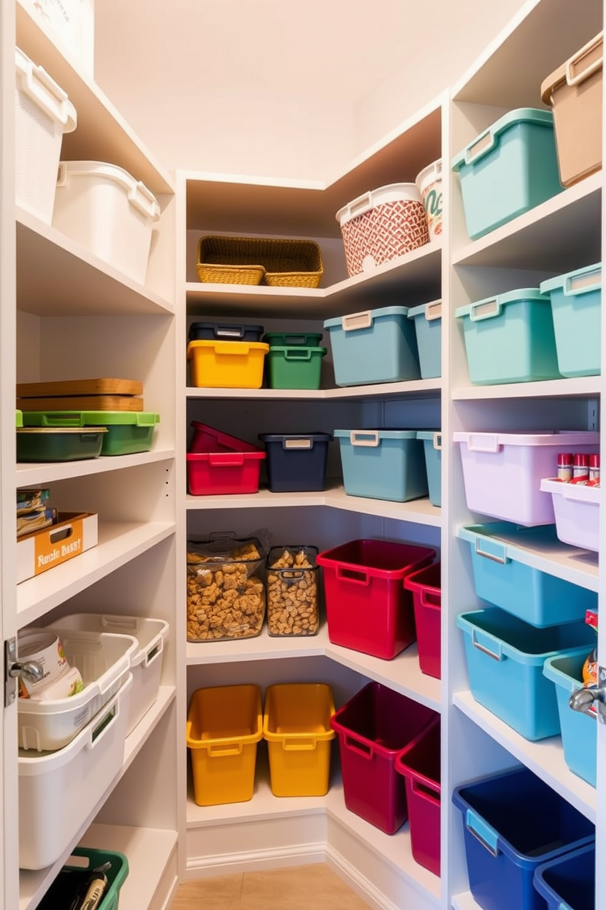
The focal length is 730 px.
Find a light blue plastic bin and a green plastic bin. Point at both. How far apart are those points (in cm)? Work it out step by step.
Light blue plastic bin: at (522, 578), depth: about 124.3 cm
Green plastic bin: at (115, 421), depth: about 138.6 cm
Difference across the image: about 78.1 cm
Depth difference = 138.6 - 124.3 = 14.3 cm
Total distance = sqrt(difference across the image^2 + depth difference^2) = sqrt(78.1^2 + 14.3^2) = 79.4 cm
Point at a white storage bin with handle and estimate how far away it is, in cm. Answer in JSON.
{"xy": [70, 784], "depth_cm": 109.2}
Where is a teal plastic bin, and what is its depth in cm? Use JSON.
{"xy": [518, 667], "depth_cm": 124.6}
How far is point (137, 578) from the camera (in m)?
1.704
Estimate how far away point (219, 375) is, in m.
1.741
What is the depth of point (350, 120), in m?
2.049
